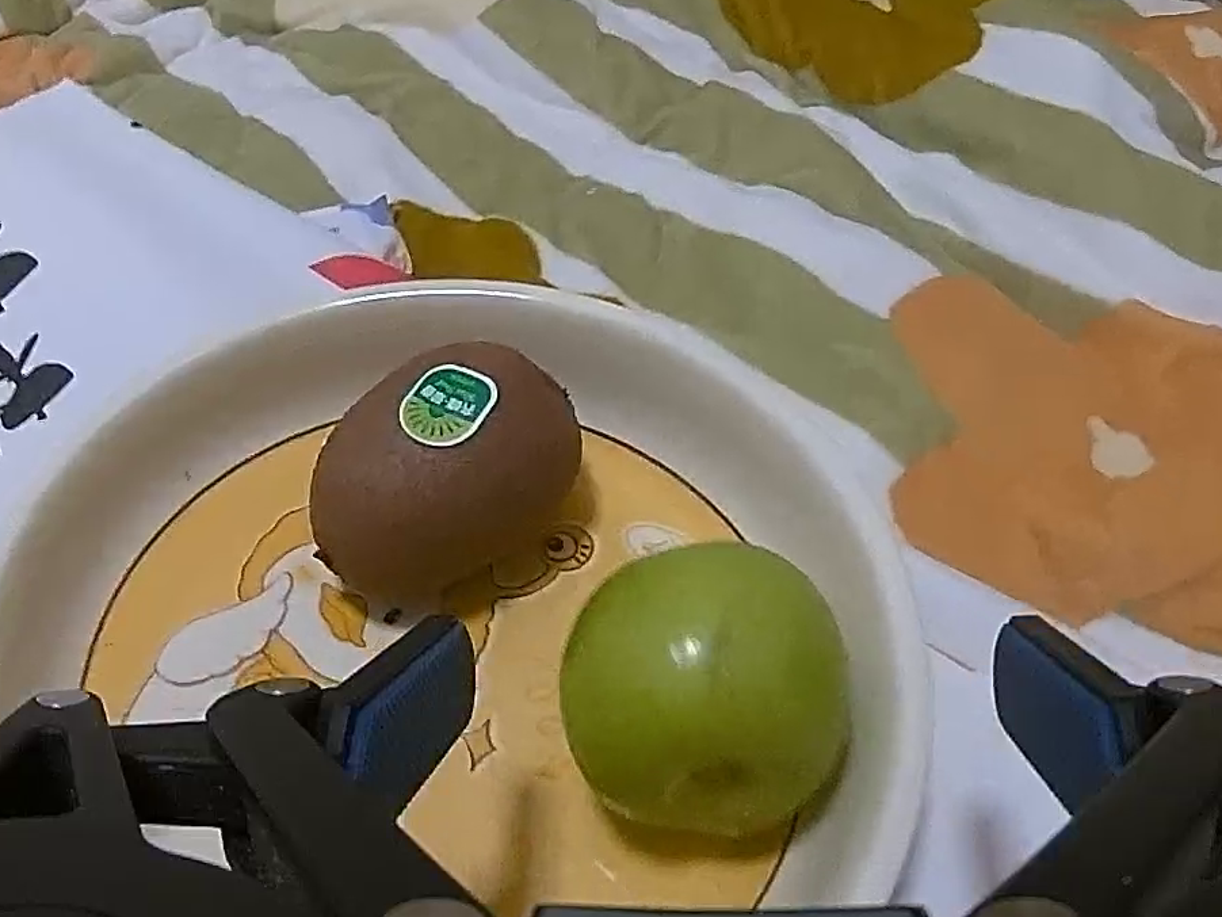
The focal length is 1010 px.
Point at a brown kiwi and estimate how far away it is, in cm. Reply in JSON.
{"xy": [443, 472], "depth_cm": 19.7}
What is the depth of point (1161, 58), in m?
0.77
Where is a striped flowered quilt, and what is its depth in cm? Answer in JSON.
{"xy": [847, 100], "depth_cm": 71.2}
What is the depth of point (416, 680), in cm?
11.7
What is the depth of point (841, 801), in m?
0.17
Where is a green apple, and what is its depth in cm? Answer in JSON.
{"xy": [703, 687], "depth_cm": 16.3}
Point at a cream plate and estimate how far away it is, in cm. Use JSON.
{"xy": [33, 493], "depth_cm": 18.7}
